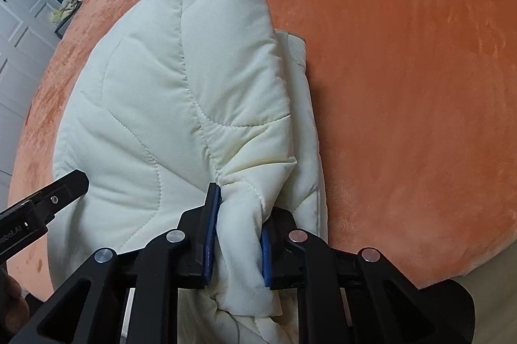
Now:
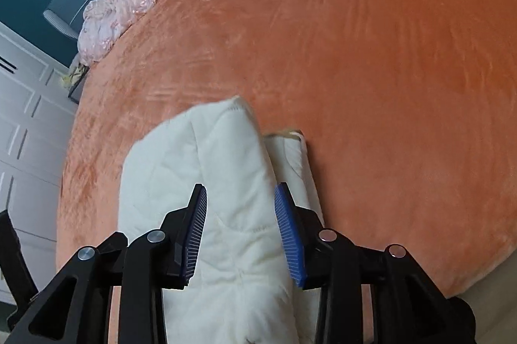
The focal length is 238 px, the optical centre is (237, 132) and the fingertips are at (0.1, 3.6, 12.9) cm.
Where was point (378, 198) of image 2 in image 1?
[382, 135]
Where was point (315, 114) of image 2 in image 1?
[315, 38]
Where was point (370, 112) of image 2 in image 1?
[378, 48]
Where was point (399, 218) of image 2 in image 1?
[406, 161]
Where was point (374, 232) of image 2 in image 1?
[377, 172]
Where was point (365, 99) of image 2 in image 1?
[373, 35]
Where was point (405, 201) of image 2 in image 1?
[413, 141]
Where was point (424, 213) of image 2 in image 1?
[434, 160]
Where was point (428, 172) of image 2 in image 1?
[440, 117]
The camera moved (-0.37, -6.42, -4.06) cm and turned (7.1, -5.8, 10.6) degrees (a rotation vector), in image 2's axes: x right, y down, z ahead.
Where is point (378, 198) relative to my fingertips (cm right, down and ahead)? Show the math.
Same point in image 1: (382, 135)
Lens distortion: too large to triangulate
Estimated depth: about 18.6 cm
Right of the camera: about 13.0 cm
Down from the camera: about 6.1 cm
Offset = (right, down, depth) - fingertips = (13.0, 6.1, 18.6) - (0.1, 3.6, 12.9) = (12.9, 2.5, 5.7) cm
Between the fingers? no
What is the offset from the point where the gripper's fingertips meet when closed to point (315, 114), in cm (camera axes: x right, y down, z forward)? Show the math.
Same point in image 1: (315, 38)
Lens distortion: too large to triangulate
Estimated depth: about 26.8 cm
Right of the camera: about 9.1 cm
Down from the camera: about -2.2 cm
Offset = (right, down, depth) - fingertips = (9.1, -2.2, 26.8) - (0.1, 3.6, 12.9) = (9.0, -5.8, 13.9) cm
Between the fingers? no
